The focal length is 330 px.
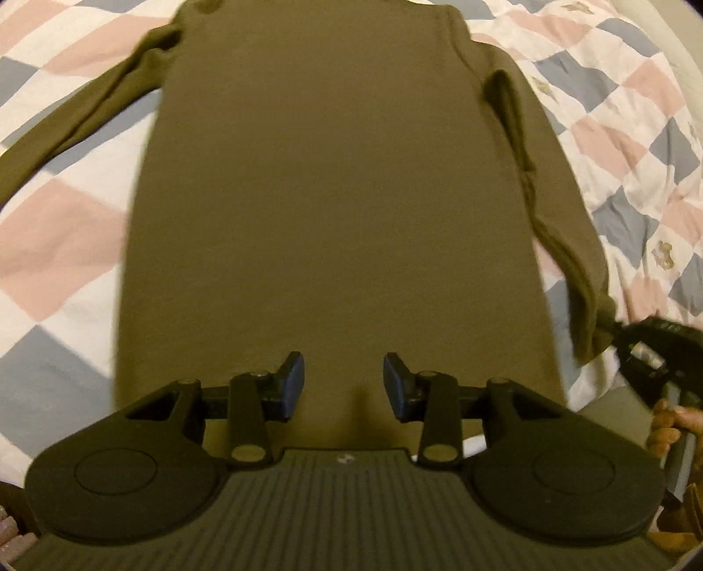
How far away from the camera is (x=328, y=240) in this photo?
247 millimetres

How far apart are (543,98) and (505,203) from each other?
0.26 meters

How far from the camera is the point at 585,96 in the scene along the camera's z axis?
392 mm

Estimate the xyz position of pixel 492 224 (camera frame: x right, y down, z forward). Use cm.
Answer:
(13.6, -5.4, 28.2)

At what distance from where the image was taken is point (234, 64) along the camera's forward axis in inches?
10.30

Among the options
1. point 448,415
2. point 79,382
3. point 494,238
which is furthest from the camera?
point 494,238

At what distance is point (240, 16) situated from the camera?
27.7 cm

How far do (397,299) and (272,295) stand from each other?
9.5 cm

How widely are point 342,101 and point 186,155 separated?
5.85 inches

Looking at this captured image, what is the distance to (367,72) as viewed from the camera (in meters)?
0.29

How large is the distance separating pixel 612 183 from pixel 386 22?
41.0 centimetres

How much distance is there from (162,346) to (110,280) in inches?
2.84

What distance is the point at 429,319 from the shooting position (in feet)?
0.84

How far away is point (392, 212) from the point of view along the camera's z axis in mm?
262

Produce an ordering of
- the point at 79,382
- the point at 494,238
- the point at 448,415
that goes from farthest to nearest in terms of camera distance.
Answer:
the point at 494,238
the point at 79,382
the point at 448,415

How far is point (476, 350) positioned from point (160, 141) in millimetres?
326

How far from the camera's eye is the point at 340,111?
0.27m

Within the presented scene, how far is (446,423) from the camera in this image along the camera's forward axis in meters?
0.07

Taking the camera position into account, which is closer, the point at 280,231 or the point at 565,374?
the point at 280,231

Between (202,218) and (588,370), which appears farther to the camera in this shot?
(588,370)

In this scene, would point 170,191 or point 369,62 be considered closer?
point 170,191

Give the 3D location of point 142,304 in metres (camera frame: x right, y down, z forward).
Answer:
(-0.148, 0.016, 0.204)

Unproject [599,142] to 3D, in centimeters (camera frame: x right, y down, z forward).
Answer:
(41.6, -23.1, 38.3)
